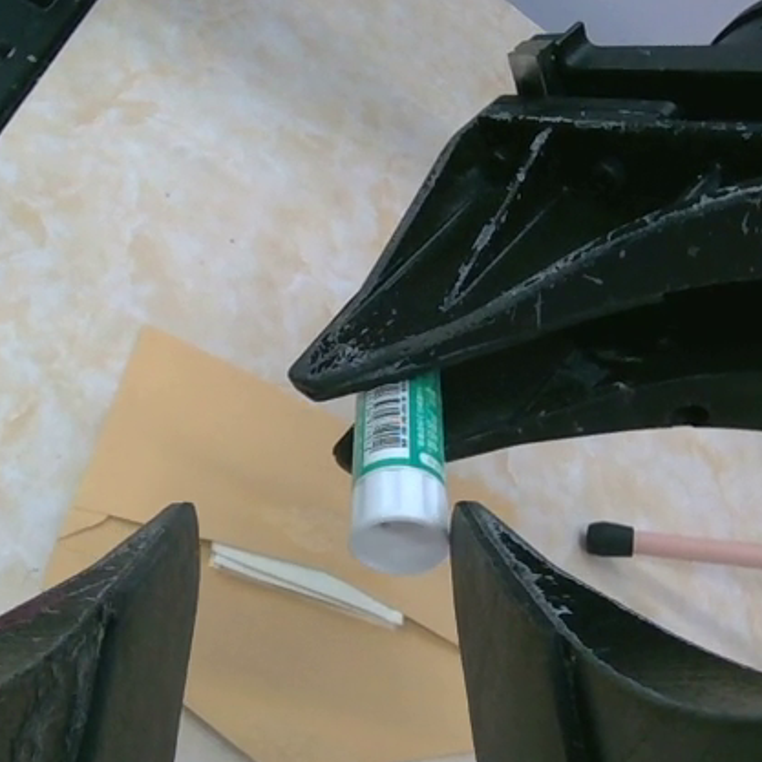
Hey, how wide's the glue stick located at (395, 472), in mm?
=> It measures about 18 millimeters.
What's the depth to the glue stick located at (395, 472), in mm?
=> About 153 millimeters.
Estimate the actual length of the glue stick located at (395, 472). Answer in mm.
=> It measures roughly 40 millimeters.
